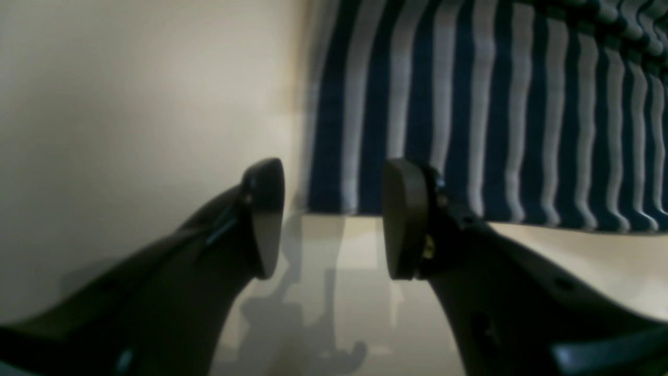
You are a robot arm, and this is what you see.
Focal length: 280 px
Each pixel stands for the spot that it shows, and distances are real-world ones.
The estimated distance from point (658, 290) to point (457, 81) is 218 mm.
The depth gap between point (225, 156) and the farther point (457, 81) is 34 mm.
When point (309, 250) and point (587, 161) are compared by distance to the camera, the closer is point (309, 250).
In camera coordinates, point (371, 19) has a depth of 156 mm.
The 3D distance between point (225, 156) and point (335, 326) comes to 105 mm.
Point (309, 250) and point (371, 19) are 130 mm apart.
